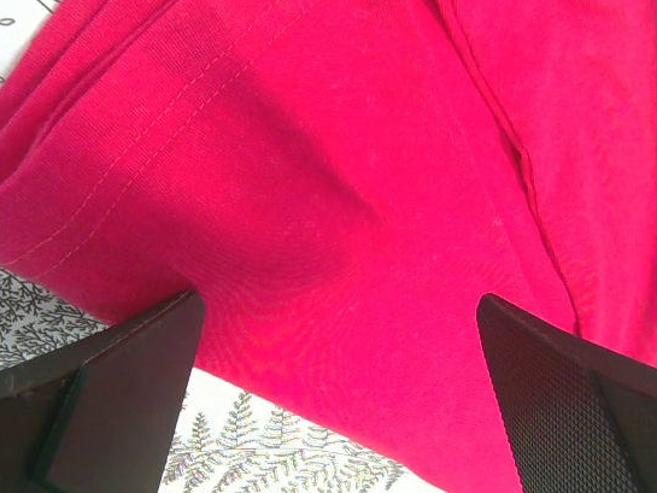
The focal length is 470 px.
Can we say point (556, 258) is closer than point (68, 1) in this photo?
No

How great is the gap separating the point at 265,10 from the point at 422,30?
5.0cm

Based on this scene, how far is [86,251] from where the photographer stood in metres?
0.131

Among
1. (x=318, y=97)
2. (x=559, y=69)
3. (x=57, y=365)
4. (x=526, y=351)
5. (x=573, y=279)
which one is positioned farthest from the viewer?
(x=573, y=279)

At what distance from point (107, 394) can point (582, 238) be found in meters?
0.210

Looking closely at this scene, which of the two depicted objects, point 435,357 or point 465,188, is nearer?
point 465,188

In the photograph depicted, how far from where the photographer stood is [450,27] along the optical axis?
0.142 m

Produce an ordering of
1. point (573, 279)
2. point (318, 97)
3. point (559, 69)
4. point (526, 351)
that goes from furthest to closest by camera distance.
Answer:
point (573, 279)
point (559, 69)
point (318, 97)
point (526, 351)

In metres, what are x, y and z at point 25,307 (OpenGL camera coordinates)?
(-0.084, -0.017, -0.132)

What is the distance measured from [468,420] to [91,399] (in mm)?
221

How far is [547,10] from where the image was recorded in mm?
154

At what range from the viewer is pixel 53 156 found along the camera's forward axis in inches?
4.57

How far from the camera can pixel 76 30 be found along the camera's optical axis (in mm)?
107

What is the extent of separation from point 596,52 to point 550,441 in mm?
146

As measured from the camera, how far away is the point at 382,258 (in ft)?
0.586

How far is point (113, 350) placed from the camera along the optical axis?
0.320 feet

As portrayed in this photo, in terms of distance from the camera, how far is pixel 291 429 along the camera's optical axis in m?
0.204

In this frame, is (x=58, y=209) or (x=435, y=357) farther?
(x=435, y=357)

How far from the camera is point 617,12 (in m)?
0.166

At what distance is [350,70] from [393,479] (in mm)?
221

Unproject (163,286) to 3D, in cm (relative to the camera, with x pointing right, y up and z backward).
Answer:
(-5.1, -1.2, -14.6)

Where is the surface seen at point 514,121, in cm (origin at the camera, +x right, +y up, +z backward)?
(6.7, 4.6, -16.9)

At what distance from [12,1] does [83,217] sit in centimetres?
5.1
